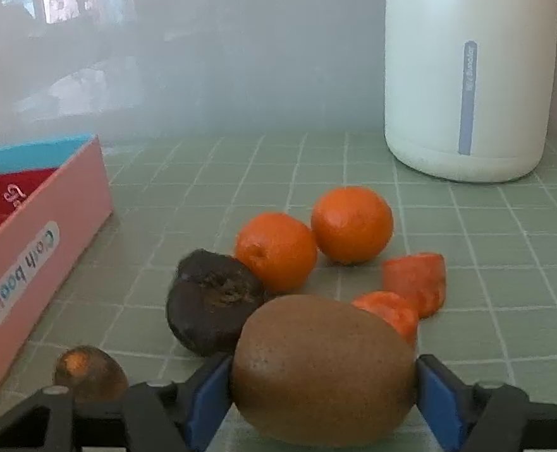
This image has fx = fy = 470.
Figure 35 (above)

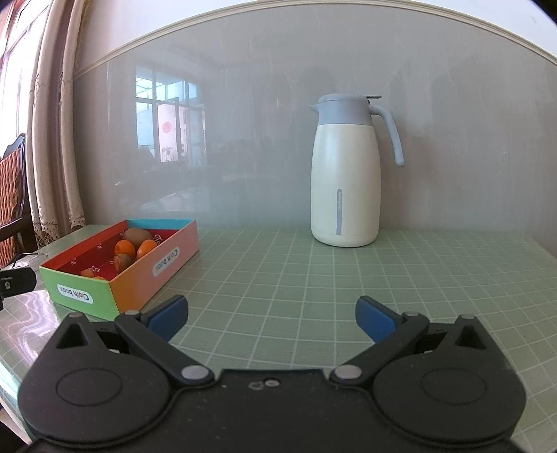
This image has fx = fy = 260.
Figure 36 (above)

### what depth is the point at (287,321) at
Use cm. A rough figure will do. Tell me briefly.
Estimated at 26 centimeters.

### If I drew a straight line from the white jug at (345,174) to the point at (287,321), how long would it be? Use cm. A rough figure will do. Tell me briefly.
The distance is about 25 centimeters.

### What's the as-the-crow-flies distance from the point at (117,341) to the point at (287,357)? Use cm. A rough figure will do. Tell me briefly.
Somewhere around 17 centimeters.

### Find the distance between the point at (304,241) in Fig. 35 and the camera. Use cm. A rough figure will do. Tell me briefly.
22 centimeters, roughly.

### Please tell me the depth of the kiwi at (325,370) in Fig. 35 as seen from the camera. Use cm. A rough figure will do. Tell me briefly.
That's 12 centimeters.

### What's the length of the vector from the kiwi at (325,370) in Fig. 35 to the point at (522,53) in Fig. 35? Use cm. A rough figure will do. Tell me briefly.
About 25 centimeters apart.

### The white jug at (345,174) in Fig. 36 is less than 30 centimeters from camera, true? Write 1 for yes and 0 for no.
0

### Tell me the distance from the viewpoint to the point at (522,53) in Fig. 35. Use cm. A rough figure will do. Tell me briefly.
Looks like 26 centimeters.

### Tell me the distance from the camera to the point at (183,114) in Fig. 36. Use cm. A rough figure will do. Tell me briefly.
It's 56 centimeters away.

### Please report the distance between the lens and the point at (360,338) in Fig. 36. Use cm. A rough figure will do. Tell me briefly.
It's 23 centimeters away.

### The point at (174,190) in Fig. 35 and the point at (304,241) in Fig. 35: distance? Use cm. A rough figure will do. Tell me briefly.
About 16 centimeters, straight-line.

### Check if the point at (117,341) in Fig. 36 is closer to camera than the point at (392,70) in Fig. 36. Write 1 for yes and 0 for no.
1

